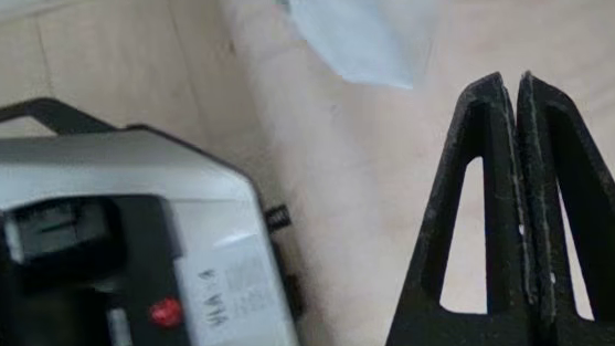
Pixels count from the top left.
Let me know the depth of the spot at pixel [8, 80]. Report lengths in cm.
About 129.8 centimetres.

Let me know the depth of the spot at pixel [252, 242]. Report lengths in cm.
About 86.7 centimetres.

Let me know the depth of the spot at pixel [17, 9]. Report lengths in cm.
About 133.9 centimetres.

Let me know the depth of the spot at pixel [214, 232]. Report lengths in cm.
About 87.7 centimetres.

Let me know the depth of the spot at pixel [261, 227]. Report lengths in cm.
About 87.2 centimetres.

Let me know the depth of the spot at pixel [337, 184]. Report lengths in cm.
About 30.8 centimetres.

